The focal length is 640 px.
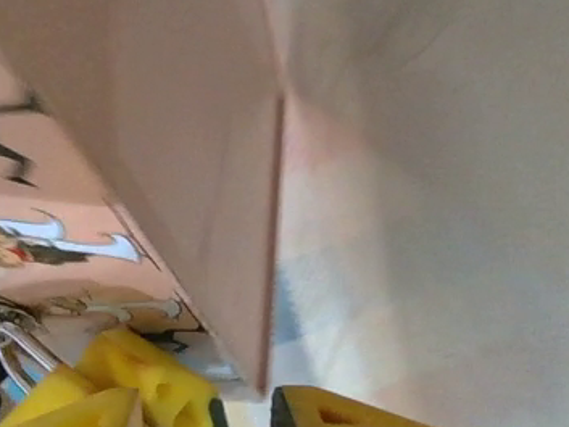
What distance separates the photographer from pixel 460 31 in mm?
164

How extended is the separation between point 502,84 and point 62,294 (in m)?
0.12

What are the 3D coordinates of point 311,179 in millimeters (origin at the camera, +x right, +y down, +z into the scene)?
(15, -20, 370)

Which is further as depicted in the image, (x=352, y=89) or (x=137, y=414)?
(x=352, y=89)

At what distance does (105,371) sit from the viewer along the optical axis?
142mm

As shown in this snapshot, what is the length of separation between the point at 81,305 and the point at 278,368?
0.56 m

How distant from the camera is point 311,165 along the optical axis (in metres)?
0.36

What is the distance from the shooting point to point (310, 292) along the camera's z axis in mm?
500

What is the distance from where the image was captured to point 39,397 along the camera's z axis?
13.5 cm

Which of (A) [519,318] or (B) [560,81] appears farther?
(A) [519,318]

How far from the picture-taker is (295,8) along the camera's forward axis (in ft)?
0.92

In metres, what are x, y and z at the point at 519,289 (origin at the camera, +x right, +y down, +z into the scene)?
(0.063, 0.020, 0.181)

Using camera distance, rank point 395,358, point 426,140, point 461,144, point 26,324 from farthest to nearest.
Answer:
point 395,358
point 426,140
point 461,144
point 26,324

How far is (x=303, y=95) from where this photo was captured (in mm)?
324

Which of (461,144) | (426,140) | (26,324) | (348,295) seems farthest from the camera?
(348,295)

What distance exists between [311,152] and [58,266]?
22.7cm

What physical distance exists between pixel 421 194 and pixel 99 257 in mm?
128

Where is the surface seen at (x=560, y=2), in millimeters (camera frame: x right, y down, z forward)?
(52, -40, 127)

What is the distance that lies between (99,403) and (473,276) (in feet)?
0.49

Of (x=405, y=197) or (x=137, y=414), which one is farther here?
(x=405, y=197)

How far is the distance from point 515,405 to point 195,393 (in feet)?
0.35

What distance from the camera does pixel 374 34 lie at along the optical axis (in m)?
0.21

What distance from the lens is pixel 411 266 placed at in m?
0.26
